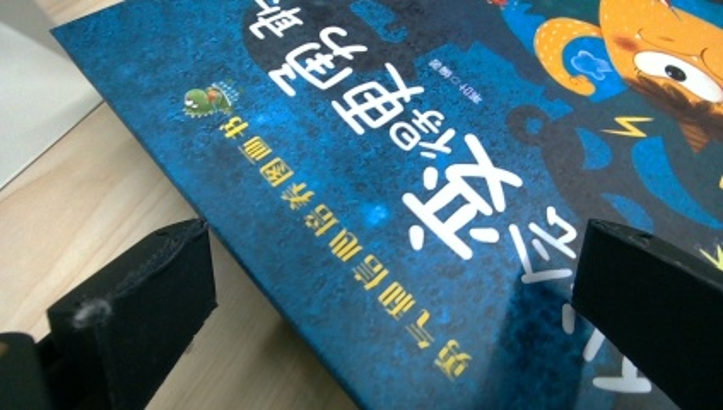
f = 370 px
more distant of pixel (525, 166) / pixel (583, 299): Pixel (525, 166).
more distant of pixel (168, 190) / pixel (479, 357): Pixel (168, 190).
real distance pixel (168, 190) to pixel (525, 166): 5 in.
distance between pixel (479, 357) and pixel (583, 299): 1 in.
camera depth of pixel (224, 65): 5 in.
depth of pixel (609, 163): 5 in.
pixel (469, 178) depth estimate: 4 in.
